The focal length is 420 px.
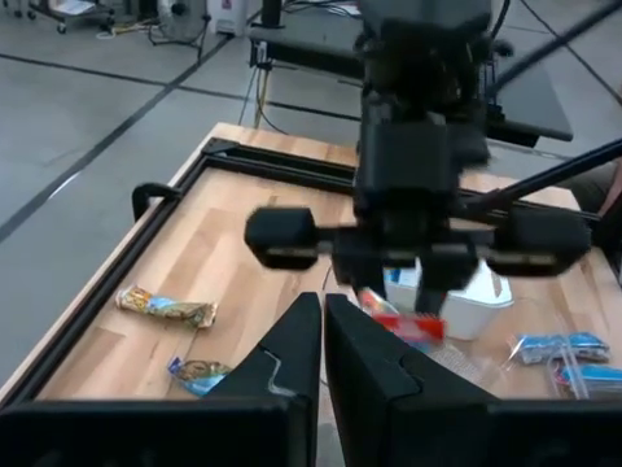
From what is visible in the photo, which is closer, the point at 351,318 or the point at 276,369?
the point at 276,369

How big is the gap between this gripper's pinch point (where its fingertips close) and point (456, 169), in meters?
0.136

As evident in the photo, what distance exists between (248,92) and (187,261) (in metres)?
2.810

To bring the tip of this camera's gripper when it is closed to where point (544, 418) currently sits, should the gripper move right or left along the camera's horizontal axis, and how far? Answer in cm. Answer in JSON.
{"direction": "right", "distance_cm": 1.7}

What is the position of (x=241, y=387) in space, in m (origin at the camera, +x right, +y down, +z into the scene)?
(-0.010, 0.022, 0.060)

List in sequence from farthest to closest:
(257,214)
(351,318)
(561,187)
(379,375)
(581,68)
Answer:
(581,68), (561,187), (257,214), (351,318), (379,375)

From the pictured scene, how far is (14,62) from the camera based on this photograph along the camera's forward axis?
122.54 inches

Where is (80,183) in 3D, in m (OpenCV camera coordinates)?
(-1.193, -0.259, 2.095)

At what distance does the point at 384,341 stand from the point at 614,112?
4.195m

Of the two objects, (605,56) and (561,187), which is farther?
(605,56)

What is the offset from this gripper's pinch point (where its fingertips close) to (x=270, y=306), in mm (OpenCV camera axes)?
(-58, 79, 453)

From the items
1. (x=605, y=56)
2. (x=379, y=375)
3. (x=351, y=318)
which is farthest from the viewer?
(x=605, y=56)

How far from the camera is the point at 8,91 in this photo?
2.741m

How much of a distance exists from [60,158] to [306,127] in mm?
1516

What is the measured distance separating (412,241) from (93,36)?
4.406m

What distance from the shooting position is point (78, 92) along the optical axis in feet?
9.343

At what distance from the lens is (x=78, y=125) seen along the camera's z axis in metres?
2.532

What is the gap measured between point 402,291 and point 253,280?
0.677 ft

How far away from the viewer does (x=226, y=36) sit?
4.031 metres

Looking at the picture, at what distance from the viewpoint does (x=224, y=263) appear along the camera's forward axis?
0.611 m

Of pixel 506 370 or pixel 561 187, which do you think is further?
pixel 561 187

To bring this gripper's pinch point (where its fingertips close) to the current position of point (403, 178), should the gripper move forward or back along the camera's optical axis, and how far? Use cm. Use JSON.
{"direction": "forward", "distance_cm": 10.6}

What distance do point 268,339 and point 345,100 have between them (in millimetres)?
3376

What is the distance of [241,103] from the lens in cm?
302.9

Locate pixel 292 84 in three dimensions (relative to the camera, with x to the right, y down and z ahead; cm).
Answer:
(-15.7, -120.0, 340.1)

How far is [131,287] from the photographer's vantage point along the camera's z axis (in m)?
0.543

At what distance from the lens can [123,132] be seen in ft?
8.255
